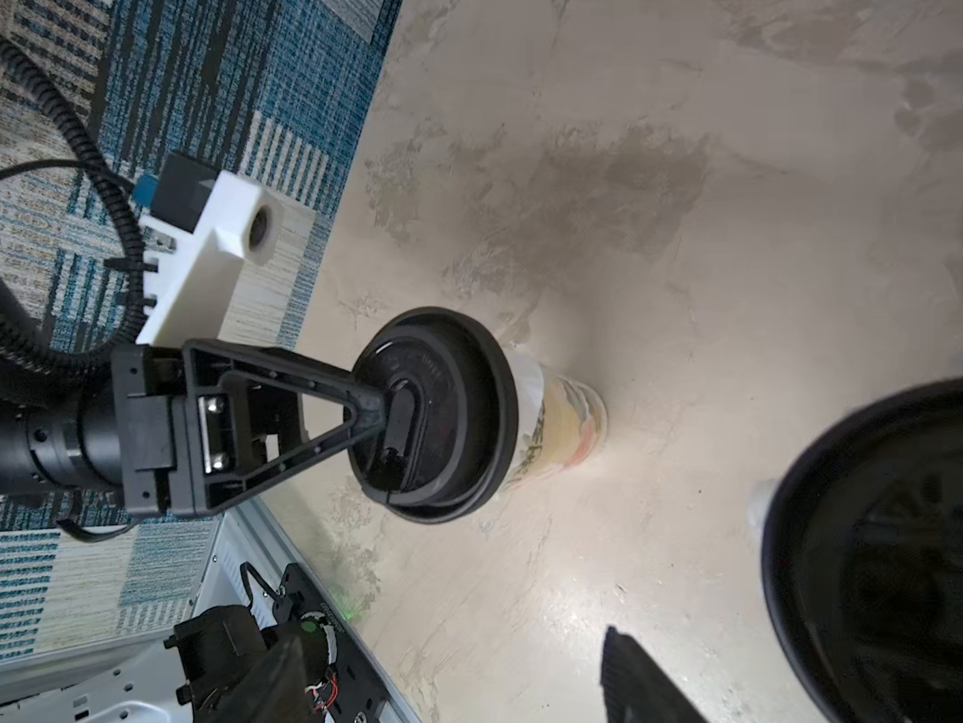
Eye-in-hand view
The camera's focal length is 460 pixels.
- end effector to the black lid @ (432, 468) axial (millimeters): 96
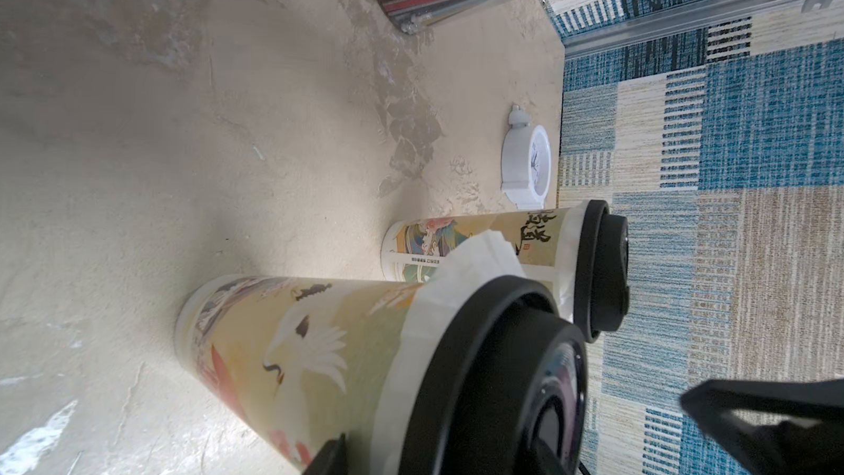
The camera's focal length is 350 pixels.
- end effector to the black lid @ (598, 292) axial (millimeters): 131
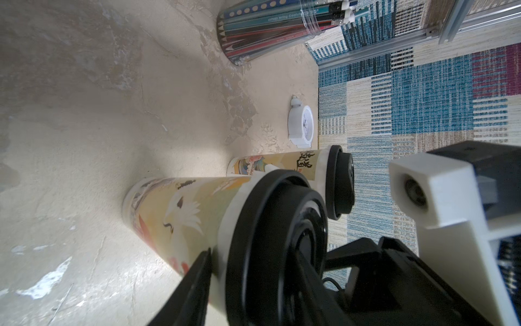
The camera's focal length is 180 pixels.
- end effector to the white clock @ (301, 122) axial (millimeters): 411
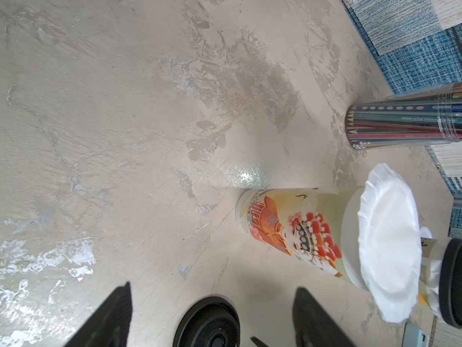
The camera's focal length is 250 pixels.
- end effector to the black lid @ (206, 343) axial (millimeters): 98
